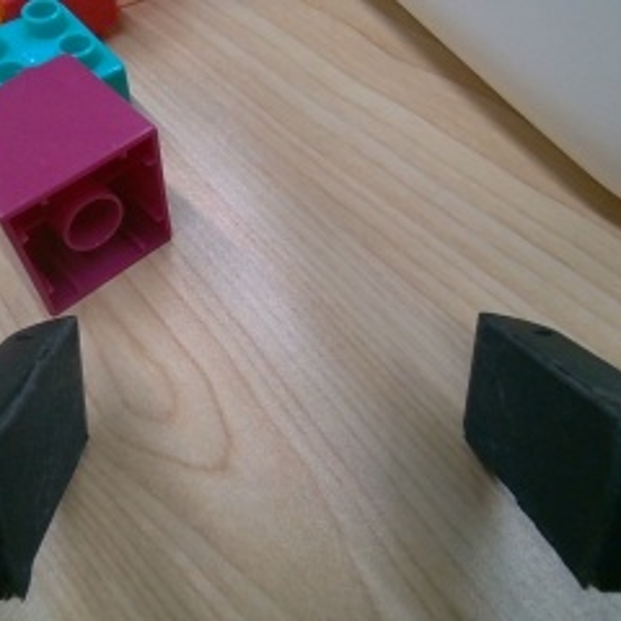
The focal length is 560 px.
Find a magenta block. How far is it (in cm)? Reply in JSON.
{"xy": [63, 161], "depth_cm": 9.3}
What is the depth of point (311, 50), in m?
0.158
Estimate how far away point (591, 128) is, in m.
0.117
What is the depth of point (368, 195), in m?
0.131
